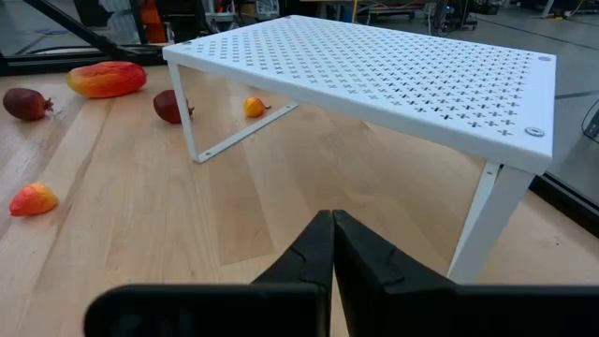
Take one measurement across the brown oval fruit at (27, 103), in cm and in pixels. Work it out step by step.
Real size ≈ 4.5 cm
Edge pixels: (24, 120), (30, 90)
Size in the image = √((30 − 24)² + (120 − 90)²) = 31 px
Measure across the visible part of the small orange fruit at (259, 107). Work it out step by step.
Real size ≈ 4.0 cm
Edge pixels: (243, 107), (269, 107)
Size in the image = 269 − 243 = 26 px
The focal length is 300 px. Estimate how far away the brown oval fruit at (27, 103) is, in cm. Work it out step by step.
Distance from the camera = focal length × real size ÷ size in the image = 300 × 4.5 ÷ 31 = 43.5 cm
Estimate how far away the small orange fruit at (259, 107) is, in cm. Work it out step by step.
Distance from the camera = focal length × real size ÷ size in the image = 300 × 4.0 ÷ 26 = 46.2 cm
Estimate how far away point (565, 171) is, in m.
1.776
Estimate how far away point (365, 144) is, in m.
0.414
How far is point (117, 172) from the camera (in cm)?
35.4
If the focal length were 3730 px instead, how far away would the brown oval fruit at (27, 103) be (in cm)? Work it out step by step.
Distance from the camera = focal length × real size ÷ size in the image = 3730 × 4.5 ÷ 31 = 541.5 cm
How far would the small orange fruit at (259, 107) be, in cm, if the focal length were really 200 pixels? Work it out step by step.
Distance from the camera = focal length × real size ÷ size in the image = 200 × 4.0 ÷ 26 = 30.8 cm
